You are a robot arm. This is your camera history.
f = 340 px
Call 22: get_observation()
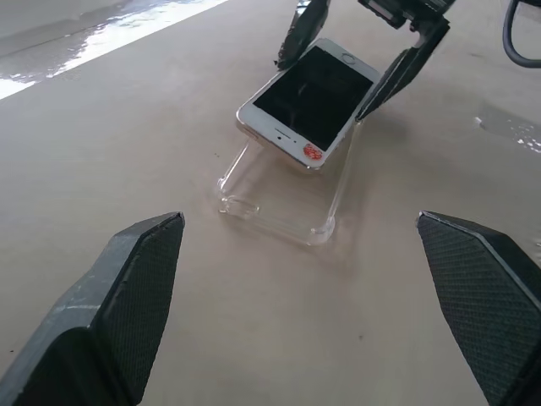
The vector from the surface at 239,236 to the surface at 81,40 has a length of 203 mm.
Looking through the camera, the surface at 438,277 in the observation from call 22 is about 92 mm away.
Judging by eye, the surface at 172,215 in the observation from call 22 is 97 mm from the camera.
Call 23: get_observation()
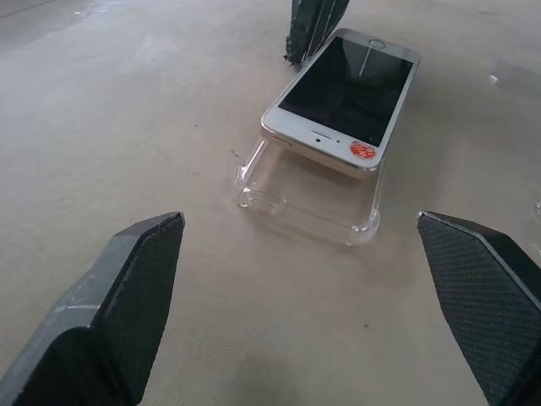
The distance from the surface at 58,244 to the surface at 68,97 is 94 mm.
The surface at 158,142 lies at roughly 163 mm from the camera.
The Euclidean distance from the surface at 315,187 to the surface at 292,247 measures 36 mm.
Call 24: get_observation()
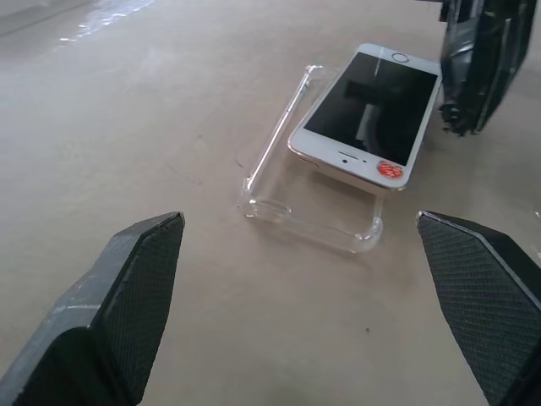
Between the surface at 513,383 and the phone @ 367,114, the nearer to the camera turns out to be the surface at 513,383.
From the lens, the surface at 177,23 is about 255 mm away.
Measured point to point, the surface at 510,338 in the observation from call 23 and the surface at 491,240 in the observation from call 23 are 20 mm apart.
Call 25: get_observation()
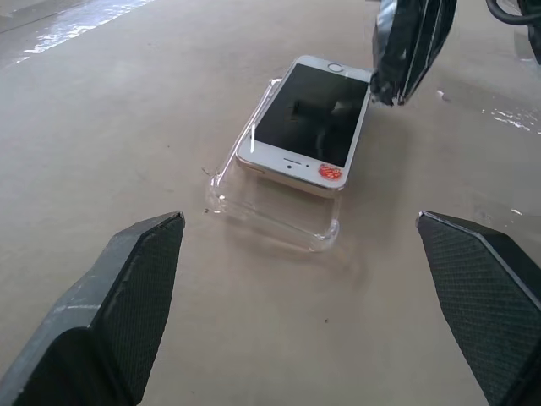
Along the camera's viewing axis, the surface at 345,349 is 124 mm out.
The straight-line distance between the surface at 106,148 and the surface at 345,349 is 154 mm.
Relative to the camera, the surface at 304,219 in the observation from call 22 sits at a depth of 177 mm.
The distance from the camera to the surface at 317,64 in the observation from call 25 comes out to 225 mm.
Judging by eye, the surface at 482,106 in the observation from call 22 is 281 mm from the camera.
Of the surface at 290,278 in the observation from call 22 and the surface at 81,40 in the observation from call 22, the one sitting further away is the surface at 81,40 in the observation from call 22.
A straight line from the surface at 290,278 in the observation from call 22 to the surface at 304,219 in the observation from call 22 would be 37 mm long.
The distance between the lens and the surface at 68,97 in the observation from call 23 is 177 mm.
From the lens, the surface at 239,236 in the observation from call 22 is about 163 mm away.
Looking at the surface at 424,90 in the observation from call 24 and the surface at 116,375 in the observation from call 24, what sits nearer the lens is the surface at 116,375 in the observation from call 24.
